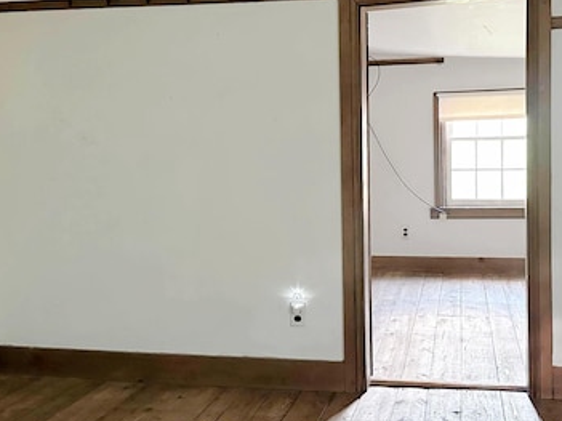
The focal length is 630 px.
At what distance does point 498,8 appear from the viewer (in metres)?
4.03

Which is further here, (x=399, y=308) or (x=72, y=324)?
(x=399, y=308)

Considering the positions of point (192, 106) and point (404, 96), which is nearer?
point (192, 106)

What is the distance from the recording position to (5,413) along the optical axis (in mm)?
3206

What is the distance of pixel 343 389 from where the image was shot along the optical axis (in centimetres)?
332

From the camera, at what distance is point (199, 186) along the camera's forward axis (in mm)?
3458

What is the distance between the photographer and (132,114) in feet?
11.5

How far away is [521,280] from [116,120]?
4378 mm

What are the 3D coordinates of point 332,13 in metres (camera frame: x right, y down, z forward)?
(0.27, -1.01, 3.21)

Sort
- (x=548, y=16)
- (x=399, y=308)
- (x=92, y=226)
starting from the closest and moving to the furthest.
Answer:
(x=548, y=16)
(x=92, y=226)
(x=399, y=308)

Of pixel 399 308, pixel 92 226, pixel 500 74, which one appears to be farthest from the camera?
pixel 500 74

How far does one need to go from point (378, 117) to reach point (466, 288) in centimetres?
222

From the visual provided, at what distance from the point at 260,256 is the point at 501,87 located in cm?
433

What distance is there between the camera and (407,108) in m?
6.92

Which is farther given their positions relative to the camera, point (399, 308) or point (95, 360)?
point (399, 308)

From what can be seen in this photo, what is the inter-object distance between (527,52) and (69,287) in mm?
2775

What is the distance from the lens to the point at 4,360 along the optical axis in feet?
12.5

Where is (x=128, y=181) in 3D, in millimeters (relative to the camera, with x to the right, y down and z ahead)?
(-828, -161, 3555)

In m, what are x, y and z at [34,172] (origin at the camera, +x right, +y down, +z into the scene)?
(-1.38, -0.22, 3.69)

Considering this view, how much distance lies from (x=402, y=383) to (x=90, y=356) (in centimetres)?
174

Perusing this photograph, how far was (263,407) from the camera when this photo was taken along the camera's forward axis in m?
3.16

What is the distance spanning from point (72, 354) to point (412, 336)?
214 cm

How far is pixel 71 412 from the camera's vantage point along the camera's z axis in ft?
10.5
